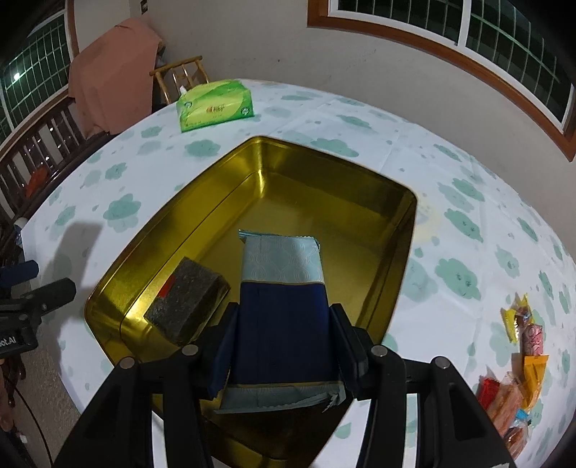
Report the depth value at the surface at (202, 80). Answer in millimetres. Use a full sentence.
The camera is separated from the surface at (202, 80) by 1243 mm.
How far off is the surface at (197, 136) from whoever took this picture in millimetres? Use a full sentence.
The distance from the camera to the surface at (197, 136) is 317 mm.
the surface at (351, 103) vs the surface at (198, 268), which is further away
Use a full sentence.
Seen from the camera, of the surface at (351, 103) and the surface at (198, 268) the further one is the surface at (351, 103).
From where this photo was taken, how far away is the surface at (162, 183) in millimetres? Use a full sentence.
Seen from the camera, the surface at (162, 183) lies at a depth of 250 mm.
